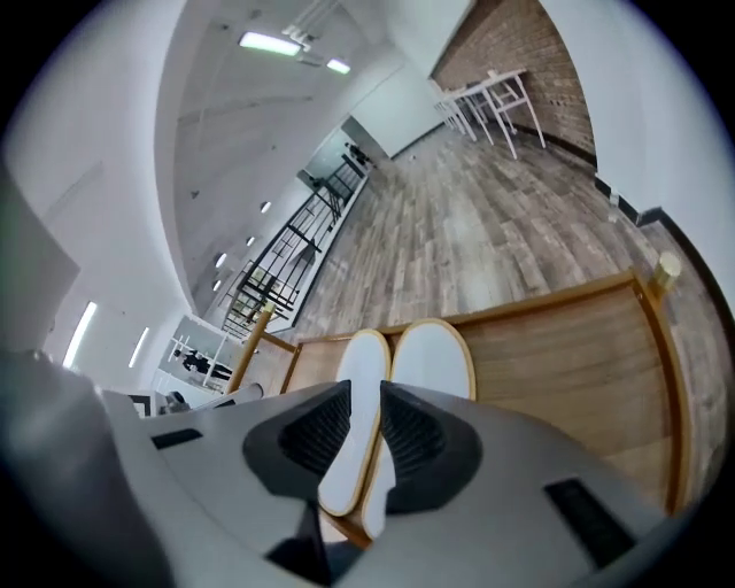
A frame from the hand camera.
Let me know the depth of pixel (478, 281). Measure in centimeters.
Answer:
Around 90 centimeters.
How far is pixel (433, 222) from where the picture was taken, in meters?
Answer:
Around 1.50 meters.
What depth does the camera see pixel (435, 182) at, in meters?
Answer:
Around 1.90 meters.
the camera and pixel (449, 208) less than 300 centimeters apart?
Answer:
Yes.
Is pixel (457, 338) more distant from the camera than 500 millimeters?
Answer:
No.
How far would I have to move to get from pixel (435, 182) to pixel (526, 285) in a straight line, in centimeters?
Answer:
Around 189 centimeters.
